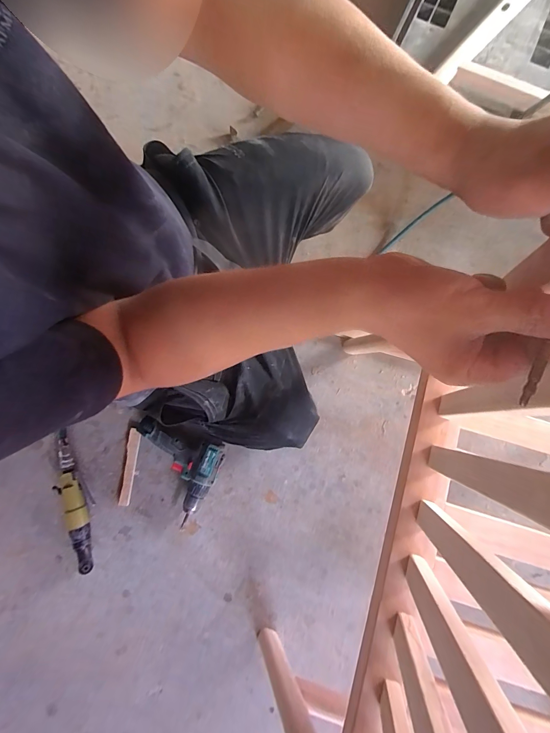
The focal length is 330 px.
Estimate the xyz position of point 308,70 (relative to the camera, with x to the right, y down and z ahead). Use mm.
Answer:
(24, -210, 214)

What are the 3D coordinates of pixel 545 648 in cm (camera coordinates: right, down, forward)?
(12.7, 13.1, 15.8)

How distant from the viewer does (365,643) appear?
0.421 m

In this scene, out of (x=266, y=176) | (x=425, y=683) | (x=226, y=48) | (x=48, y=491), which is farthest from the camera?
(x=48, y=491)

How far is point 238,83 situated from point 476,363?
280 millimetres

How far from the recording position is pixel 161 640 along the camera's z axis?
2.429 feet

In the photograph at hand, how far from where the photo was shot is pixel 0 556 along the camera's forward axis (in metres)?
0.737

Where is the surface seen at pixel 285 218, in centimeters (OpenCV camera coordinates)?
(1.9, -24.3, 50.9)

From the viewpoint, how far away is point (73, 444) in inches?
30.37

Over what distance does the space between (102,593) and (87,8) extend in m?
0.928

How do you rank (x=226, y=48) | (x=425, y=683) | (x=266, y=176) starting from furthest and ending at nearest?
(x=266, y=176) → (x=425, y=683) → (x=226, y=48)

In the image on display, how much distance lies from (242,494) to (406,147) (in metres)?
0.732

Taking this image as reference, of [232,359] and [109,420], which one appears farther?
[109,420]

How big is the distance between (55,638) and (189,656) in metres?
0.272

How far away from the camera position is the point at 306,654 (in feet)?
2.324

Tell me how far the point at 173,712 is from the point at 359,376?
2.646ft

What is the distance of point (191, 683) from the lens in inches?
29.40

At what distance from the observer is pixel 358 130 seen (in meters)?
0.231

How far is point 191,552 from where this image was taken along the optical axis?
2.482ft

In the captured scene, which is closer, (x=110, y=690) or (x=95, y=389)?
(x=95, y=389)

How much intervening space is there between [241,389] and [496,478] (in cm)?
37.7

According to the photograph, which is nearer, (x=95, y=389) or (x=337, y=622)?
(x=95, y=389)

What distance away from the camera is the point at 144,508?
76.9 cm
